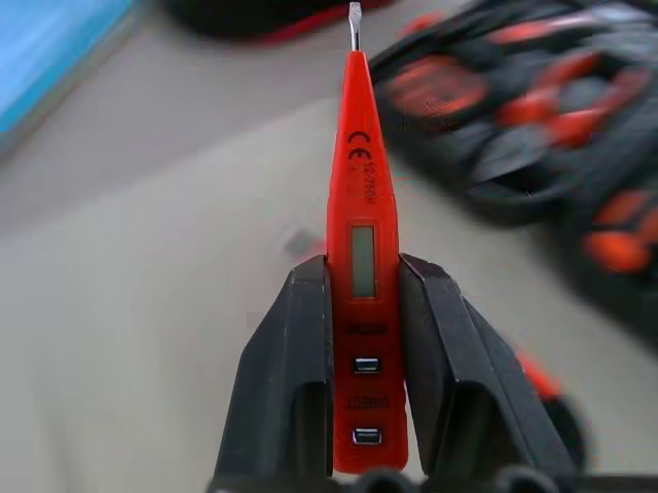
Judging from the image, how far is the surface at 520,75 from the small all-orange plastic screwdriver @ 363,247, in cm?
It's about 20.2 centimetres.
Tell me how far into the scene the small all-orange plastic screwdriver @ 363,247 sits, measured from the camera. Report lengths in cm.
About 8.8 centimetres.
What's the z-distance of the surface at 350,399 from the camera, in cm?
Approximately 8.7 centimetres.
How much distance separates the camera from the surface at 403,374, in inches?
Depth: 3.4 inches.
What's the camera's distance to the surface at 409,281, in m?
Roughly 0.083 metres.
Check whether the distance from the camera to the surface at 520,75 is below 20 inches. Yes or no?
Yes
